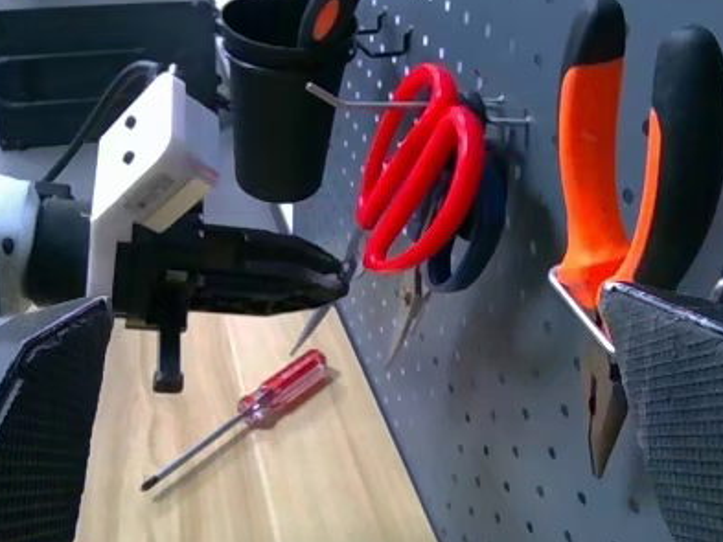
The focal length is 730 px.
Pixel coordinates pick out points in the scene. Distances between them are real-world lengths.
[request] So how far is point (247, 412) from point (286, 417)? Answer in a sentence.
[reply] That's roughly 3cm.
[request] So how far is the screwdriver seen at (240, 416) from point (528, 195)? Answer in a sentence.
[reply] That's roughly 28cm.
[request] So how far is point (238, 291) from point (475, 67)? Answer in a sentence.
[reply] That's roughly 16cm.
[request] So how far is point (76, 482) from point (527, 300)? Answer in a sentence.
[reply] That's roughly 27cm.
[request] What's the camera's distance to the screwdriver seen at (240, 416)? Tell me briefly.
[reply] 51cm from the camera.
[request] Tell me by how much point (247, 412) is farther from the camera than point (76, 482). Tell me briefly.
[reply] About 43cm.
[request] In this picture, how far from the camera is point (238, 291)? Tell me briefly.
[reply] Somewhere near 33cm.
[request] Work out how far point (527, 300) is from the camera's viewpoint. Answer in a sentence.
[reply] It's 33cm away.
